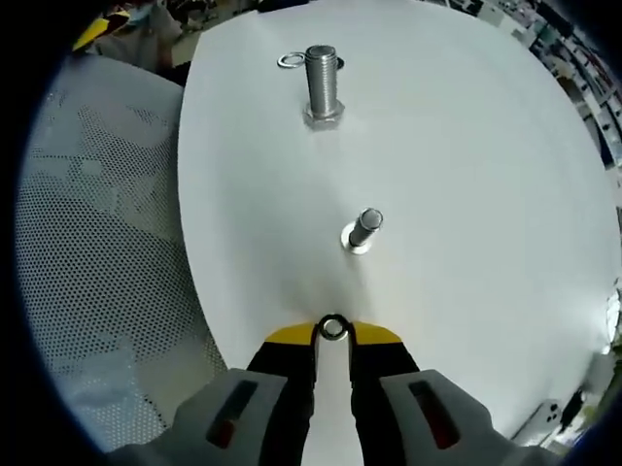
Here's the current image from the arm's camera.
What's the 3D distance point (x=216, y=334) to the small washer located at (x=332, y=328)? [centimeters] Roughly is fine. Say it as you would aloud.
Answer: Nine centimetres
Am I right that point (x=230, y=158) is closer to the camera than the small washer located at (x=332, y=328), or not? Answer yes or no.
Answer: No
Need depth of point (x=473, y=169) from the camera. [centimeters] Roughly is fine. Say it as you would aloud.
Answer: Fourteen centimetres
